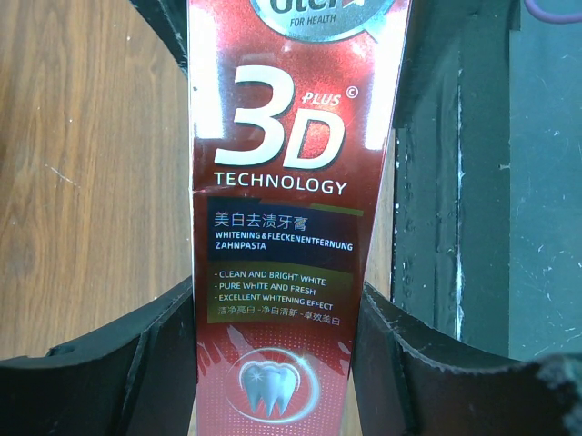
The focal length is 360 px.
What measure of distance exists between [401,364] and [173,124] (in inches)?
13.81

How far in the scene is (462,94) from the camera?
1.161 ft

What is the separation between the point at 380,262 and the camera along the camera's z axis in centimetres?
34.5

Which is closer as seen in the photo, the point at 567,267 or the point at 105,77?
the point at 567,267

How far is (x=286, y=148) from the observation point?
0.103 meters

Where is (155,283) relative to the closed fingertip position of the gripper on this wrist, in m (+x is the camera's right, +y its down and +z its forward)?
(-0.130, 0.037, 0.198)

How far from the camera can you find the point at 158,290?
0.346 meters

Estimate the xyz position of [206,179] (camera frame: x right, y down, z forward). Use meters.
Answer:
(-0.027, -0.012, 0.106)

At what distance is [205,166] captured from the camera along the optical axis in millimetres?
105

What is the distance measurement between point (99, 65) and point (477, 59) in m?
0.392

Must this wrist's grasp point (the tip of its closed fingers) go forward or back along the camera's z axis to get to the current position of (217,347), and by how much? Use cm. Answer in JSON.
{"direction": "back", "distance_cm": 2.5}

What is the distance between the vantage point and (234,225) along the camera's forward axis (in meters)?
0.110

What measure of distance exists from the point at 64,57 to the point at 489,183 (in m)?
0.456

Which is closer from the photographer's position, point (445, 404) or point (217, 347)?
point (445, 404)

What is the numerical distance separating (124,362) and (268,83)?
0.076 meters

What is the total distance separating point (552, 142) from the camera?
348 millimetres

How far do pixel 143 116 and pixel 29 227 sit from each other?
160 mm

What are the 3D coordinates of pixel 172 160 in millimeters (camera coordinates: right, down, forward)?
(-126, -62, 358)

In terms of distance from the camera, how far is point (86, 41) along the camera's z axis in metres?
0.372

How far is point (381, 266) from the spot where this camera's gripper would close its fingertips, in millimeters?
217

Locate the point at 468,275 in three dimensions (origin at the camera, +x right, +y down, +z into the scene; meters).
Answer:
(0.164, 0.052, 0.336)

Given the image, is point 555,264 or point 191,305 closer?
point 191,305

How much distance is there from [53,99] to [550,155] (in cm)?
51.0

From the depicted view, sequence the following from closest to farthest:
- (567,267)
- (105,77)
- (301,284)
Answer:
1. (301,284)
2. (567,267)
3. (105,77)

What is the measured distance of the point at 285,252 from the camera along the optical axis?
0.112 meters

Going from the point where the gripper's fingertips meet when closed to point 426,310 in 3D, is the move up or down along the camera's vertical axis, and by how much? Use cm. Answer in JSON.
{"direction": "down", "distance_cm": 6.1}

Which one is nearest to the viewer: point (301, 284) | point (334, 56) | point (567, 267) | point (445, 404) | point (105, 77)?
point (445, 404)
